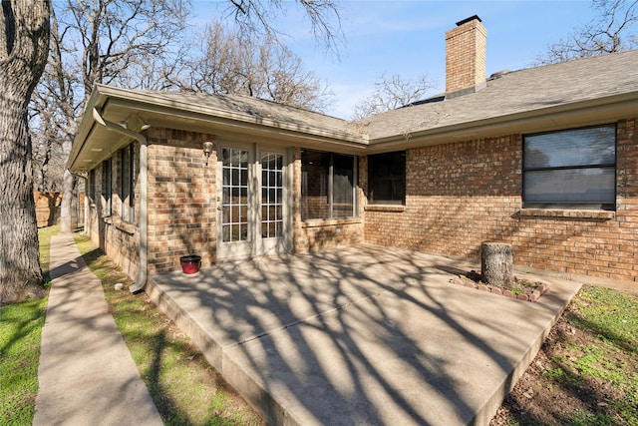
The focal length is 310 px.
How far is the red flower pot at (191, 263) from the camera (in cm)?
468.0
